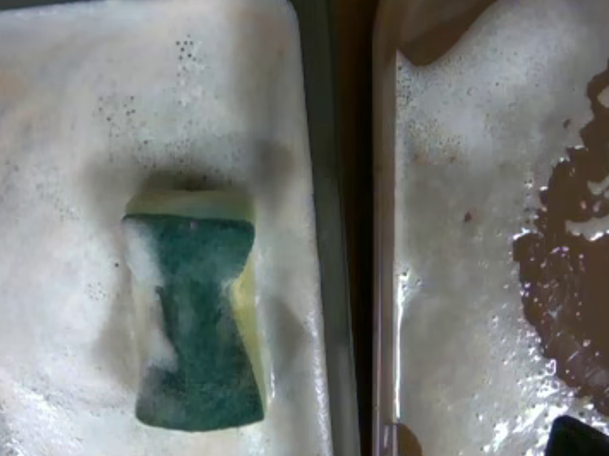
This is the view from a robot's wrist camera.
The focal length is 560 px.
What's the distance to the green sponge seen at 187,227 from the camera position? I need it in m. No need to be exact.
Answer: 0.20 m
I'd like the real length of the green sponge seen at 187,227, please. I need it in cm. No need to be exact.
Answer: 10 cm
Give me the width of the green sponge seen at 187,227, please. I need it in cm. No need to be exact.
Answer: 5 cm
